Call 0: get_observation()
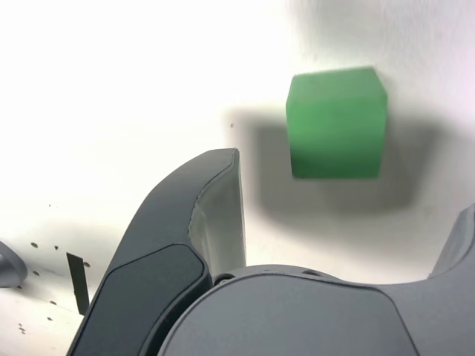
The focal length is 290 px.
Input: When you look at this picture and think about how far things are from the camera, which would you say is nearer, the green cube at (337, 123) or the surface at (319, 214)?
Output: Going with the green cube at (337, 123).
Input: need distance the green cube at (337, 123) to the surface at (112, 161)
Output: About 17.2 centimetres apart.
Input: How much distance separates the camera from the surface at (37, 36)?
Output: Close to 17.7 centimetres.
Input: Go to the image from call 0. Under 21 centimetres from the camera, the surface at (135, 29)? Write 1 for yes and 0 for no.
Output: 1
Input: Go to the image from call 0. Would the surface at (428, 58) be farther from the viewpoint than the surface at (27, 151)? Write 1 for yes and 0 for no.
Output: 0
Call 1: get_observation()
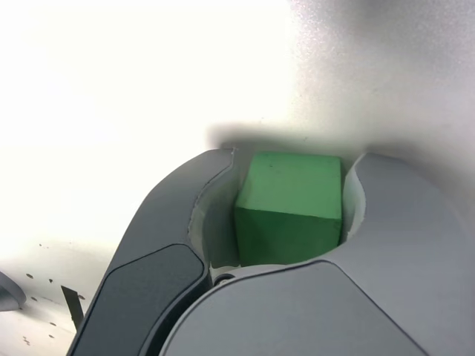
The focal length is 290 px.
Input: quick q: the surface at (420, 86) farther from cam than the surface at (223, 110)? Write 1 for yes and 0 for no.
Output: 0
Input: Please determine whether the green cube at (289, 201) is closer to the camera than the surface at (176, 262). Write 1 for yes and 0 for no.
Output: 0
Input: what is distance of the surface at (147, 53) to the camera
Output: Roughly 12.6 centimetres.
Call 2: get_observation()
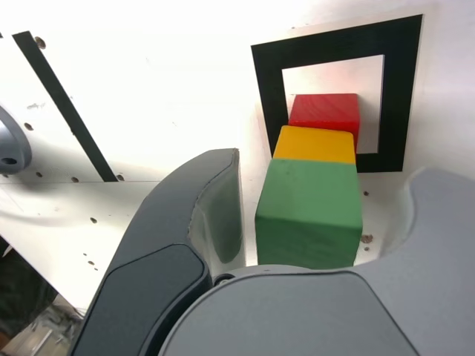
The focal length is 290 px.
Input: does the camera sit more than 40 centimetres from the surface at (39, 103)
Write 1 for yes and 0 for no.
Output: 0
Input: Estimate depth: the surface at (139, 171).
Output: 29.1 centimetres or so.
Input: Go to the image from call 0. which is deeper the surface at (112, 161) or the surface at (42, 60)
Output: The surface at (112, 161), I'd say.
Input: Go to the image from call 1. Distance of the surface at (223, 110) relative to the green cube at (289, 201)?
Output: It's about 5.3 centimetres.
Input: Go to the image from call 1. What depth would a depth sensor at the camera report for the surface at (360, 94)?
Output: Around 11.2 centimetres.
